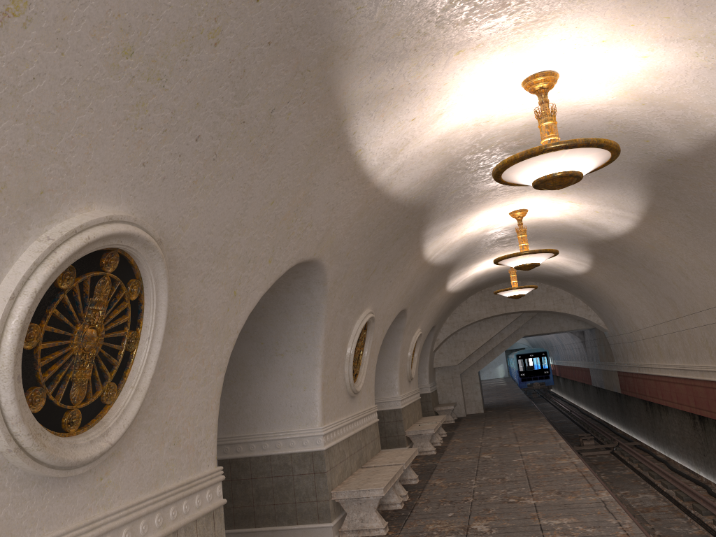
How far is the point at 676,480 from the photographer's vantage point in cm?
1144

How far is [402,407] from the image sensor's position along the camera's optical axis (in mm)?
12782

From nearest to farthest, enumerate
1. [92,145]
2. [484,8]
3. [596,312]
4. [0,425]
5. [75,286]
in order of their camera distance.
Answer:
1. [0,425]
2. [92,145]
3. [75,286]
4. [484,8]
5. [596,312]

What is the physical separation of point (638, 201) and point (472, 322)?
11.1 metres

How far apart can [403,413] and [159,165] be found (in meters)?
10.6

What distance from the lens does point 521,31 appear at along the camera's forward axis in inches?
172

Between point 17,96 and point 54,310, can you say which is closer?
point 17,96

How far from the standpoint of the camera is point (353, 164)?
16.7 ft

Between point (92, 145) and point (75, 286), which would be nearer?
point (92, 145)

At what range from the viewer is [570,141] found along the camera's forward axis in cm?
457

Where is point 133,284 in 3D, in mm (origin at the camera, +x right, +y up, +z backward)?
(-1153, -84, -3179)

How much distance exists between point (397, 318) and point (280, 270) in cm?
733

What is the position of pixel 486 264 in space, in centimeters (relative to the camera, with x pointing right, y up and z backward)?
(300, 9, -1451)

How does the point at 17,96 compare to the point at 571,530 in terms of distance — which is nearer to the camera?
the point at 17,96

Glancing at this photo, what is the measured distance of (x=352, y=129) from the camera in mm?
4571

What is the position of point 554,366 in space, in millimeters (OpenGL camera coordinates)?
(12340, -6137, -39012)

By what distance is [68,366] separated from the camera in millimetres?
2818

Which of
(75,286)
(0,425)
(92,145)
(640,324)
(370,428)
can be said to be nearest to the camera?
(0,425)

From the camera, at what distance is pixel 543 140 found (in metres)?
5.07

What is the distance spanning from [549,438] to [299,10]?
38.8ft

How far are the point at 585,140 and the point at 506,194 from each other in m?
4.11

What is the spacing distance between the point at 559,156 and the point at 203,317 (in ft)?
9.43

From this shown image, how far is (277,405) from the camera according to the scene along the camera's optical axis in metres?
7.15
